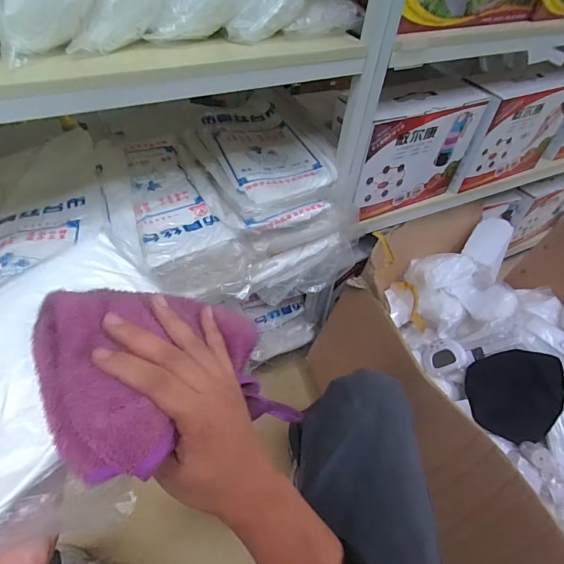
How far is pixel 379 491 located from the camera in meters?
0.457

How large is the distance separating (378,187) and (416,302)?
401 millimetres

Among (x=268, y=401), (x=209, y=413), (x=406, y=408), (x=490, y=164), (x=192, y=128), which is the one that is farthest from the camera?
(x=490, y=164)

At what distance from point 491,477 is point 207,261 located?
586 millimetres

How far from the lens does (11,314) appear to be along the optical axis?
10.89 inches

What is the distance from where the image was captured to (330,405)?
57.9 centimetres

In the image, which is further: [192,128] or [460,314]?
[460,314]

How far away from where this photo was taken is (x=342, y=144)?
74.9cm

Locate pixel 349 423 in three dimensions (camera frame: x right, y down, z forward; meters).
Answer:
(0.090, 0.188, 0.526)

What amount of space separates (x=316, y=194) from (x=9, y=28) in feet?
1.663

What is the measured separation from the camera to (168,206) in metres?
0.742

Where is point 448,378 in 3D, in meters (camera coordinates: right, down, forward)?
(0.451, 0.260, 1.069)

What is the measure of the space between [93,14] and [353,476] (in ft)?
2.088

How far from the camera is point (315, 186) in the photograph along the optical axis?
771 mm

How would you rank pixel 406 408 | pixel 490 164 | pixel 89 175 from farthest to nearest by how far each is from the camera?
pixel 490 164 → pixel 89 175 → pixel 406 408

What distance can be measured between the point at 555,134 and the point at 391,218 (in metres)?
0.529

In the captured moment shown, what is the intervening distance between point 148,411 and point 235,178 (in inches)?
23.14

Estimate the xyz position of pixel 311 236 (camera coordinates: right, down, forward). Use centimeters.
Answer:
(5.9, -9.2, 79.8)

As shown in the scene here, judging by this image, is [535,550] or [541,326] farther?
[541,326]

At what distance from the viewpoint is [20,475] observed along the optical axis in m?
0.241

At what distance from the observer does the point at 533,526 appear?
589 mm

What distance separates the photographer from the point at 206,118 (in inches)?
34.37
